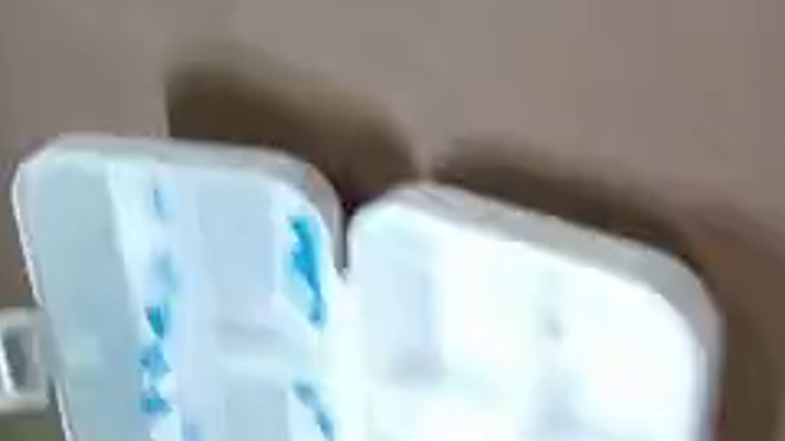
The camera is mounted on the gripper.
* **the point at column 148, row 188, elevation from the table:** 2.3 centimeters
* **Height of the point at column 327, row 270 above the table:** 1.7 centimeters
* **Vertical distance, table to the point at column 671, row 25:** 0.0 centimeters
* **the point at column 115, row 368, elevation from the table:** 3.0 centimeters
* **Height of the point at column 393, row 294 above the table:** 1.6 centimeters
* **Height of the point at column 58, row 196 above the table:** 3.0 centimeters
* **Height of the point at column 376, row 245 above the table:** 1.7 centimeters
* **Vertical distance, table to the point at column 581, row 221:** 0.0 centimeters
